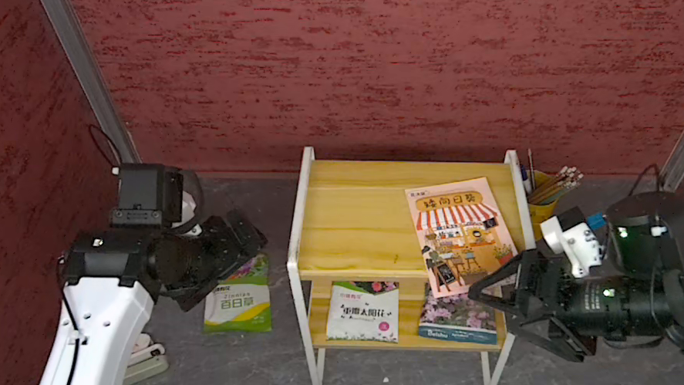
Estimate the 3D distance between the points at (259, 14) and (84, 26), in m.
0.32
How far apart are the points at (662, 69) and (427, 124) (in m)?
0.46
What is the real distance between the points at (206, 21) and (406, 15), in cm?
35.3
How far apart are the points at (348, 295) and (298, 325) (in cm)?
11.7
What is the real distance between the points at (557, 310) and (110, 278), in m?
0.40
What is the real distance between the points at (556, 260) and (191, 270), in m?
0.39
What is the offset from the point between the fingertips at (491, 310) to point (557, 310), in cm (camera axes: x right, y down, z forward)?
4.2, -1.4, -9.9
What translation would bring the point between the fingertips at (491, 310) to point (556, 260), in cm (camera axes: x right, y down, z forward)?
4.7, -6.0, -7.8
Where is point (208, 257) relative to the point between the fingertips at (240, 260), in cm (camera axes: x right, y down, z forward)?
-0.8, -1.0, -11.7
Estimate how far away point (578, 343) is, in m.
0.55
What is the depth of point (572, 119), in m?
1.16
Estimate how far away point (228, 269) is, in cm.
67.5
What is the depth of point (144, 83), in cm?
109.2
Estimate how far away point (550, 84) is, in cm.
108.2
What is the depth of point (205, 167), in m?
1.26
